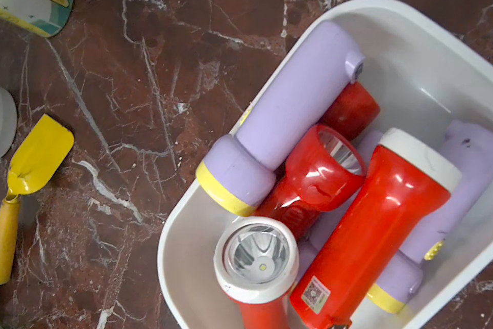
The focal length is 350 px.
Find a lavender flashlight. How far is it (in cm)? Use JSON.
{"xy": [233, 173], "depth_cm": 20.9}
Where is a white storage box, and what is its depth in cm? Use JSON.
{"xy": [431, 81], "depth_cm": 23.8}
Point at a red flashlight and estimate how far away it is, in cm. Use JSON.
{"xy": [411, 184], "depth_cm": 17.9}
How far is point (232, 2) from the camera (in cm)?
32.3
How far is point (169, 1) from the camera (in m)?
0.35
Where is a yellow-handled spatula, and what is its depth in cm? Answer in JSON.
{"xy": [43, 149], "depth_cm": 39.4}
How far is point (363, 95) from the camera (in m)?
0.23
